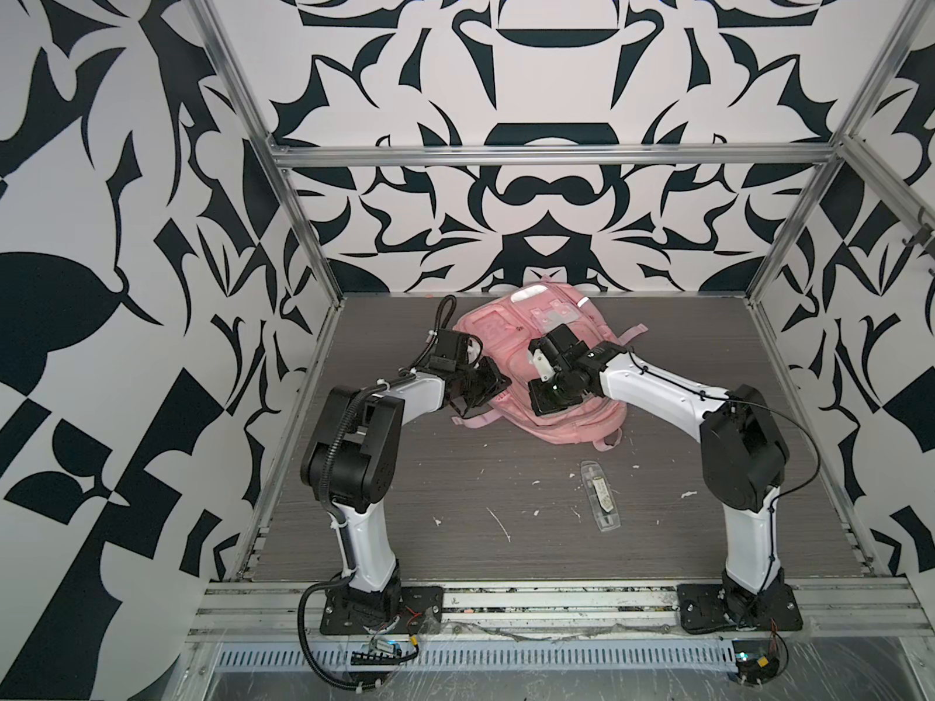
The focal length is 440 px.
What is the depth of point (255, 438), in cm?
92.8
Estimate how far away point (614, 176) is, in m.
1.023
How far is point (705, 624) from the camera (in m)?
0.737
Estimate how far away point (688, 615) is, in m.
0.748
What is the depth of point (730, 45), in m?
0.818
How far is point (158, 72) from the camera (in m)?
0.682
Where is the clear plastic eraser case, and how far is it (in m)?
(601, 495), 0.869 m
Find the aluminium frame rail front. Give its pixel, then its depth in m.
(247, 611), 0.767 m
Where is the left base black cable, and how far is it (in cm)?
(334, 582), 62.5 cm
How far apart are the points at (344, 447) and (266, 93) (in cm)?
76.6
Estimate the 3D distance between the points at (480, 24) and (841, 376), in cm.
100.4
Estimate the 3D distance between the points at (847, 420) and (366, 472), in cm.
96.0
